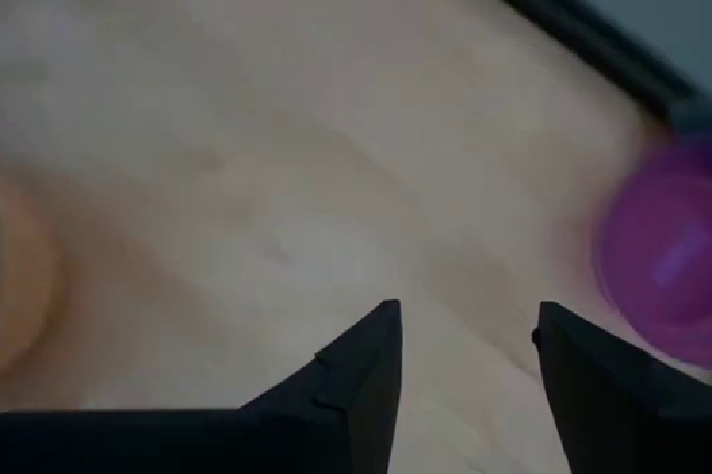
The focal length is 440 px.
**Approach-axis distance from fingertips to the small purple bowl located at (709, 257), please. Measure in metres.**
0.146 metres

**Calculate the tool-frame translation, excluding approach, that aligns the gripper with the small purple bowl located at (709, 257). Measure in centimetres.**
16.0 centimetres to the right, then 4.3 centimetres down

